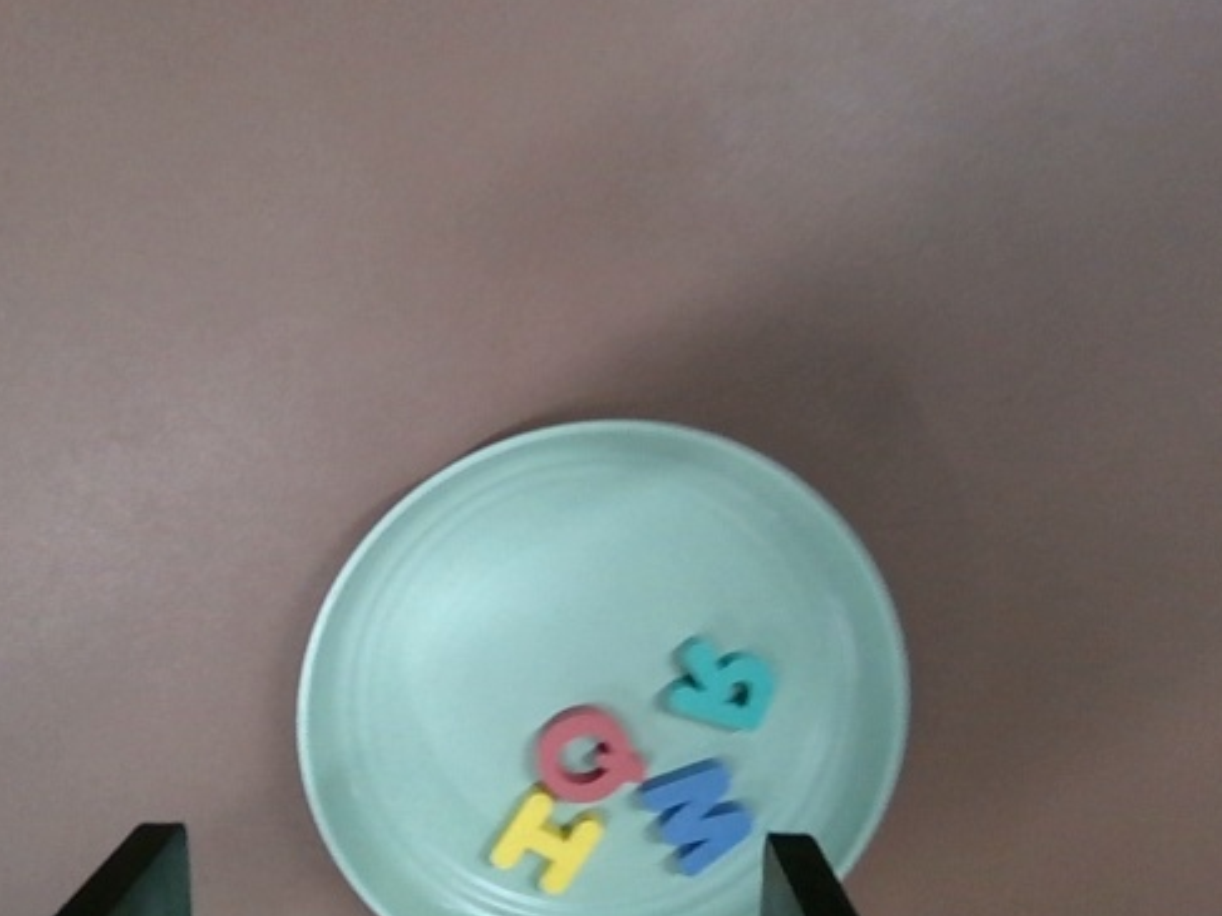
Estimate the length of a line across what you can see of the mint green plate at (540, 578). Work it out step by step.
True size: about 19.9 cm
Opposite edges: (372, 905), (827, 507)
Size in the image = sqrt((827 - 372)^2 + (905 - 507)^2) = 605 px
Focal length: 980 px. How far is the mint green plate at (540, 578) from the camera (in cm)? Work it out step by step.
Distance = focal length * true size / size in the image = 980 * 19.9 / 605 = 32.2 cm
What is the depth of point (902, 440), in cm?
33.7
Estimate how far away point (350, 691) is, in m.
0.326
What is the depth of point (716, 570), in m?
0.334
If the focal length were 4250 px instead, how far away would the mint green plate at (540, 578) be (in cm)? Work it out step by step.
Distance = focal length * true size / size in the image = 4250 * 19.9 / 605 = 139.8 cm
